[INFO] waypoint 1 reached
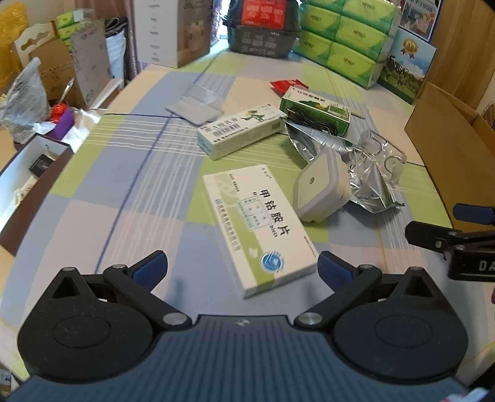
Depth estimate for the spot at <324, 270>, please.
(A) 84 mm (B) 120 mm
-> (B) 120 mm
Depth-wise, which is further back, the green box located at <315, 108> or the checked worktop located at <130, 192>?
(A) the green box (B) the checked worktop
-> (A) the green box
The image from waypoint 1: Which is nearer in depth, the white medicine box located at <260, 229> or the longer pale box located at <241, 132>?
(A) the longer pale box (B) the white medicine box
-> (B) the white medicine box
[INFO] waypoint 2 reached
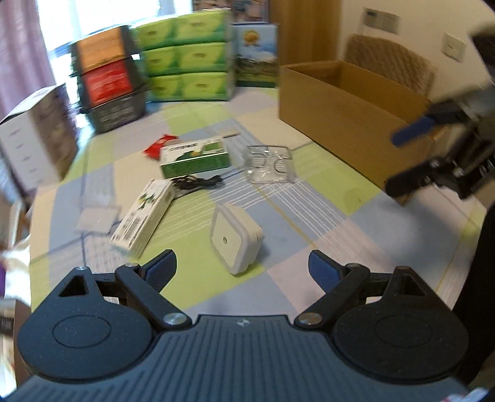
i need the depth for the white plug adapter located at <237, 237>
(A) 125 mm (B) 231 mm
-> (B) 231 mm
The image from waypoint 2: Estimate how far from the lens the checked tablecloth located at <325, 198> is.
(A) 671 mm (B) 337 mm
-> (B) 337 mm
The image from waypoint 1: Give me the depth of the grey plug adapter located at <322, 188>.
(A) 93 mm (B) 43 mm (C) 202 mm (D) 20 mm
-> (C) 202 mm
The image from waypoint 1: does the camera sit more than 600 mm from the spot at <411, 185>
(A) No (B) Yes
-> (A) No
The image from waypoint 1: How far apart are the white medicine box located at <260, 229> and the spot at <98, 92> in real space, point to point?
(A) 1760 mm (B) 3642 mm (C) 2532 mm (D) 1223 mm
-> (D) 1223 mm
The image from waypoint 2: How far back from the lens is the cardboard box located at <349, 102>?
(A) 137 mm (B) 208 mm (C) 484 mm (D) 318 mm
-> (D) 318 mm
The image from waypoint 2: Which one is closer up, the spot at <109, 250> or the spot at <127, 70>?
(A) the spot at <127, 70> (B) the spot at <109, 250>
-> (B) the spot at <109, 250>
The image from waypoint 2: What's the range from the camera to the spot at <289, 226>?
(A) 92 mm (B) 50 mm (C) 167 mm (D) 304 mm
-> (D) 304 mm
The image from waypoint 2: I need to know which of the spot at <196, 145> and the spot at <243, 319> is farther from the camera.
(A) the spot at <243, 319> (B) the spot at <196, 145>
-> (B) the spot at <196, 145>
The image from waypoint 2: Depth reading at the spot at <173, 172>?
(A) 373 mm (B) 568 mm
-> (A) 373 mm
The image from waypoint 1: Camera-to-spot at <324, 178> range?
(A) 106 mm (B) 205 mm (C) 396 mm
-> (B) 205 mm
